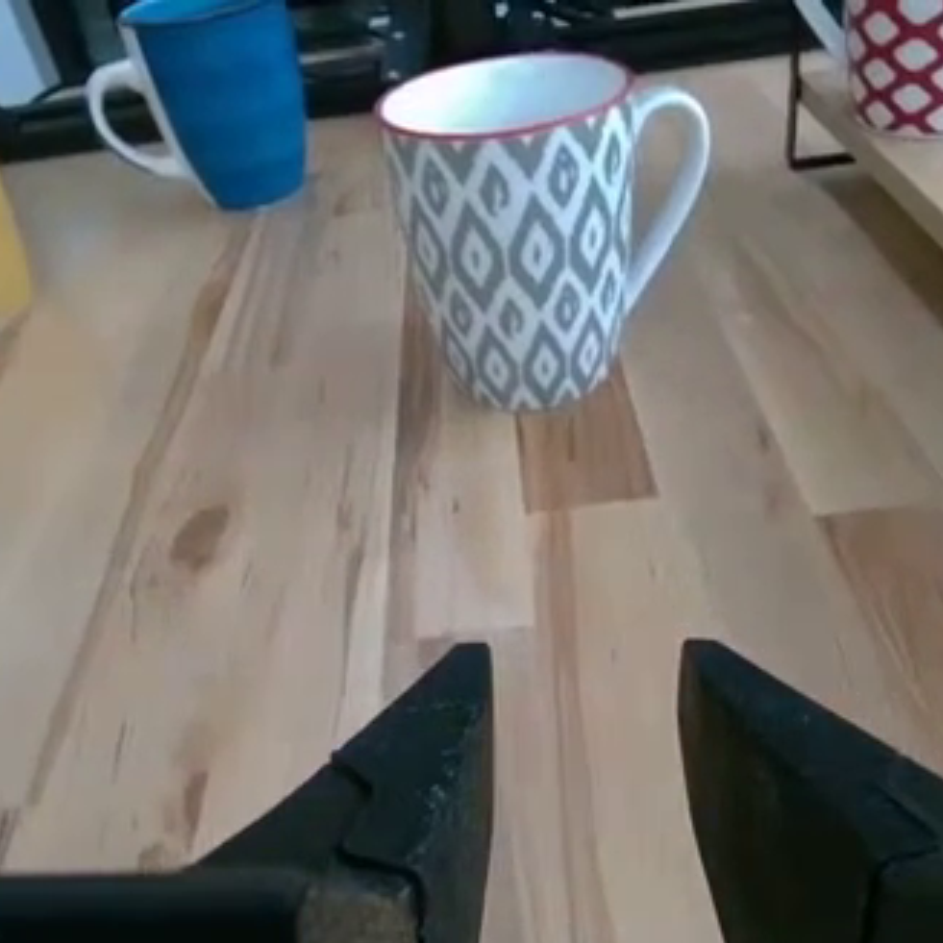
What is the fingertip distance to the white handle located at (x=656, y=99) (centimetres)? Reply in plain English.
Answer: Straight-line range from the fingertips to the white handle located at (x=656, y=99): 26.4 cm.
Please say if the red-patterned mug located at (x=938, y=56) is on the left or right of the tool. Answer in a sentence.
Answer: In the photo, the red-patterned mug located at (x=938, y=56) is found to the right of the gripper.
Is the grey-patterned mug located at (x=540, y=272) within a radius of 17 cm around the gripper fingertips?
Answer: no
What is the remaining forward travel for the fingers to reach the red-patterned mug located at (x=938, y=56) (centimetres)? Answer in a sentence.
Answer: Projected onto the approach axis, the distance from the fingertips to the red-patterned mug located at (x=938, y=56) comes to 30.6 cm.
How far above or below the gripper's pointing line does the red-patterned mug located at (x=938, y=56) sit in the in-hand camera (centimetres)? Answer in a sentence.
Answer: In tool coordinates, the vertical delta from the gripper's pointing axis to the red-patterned mug located at (x=938, y=56) is 9.9 cm up.
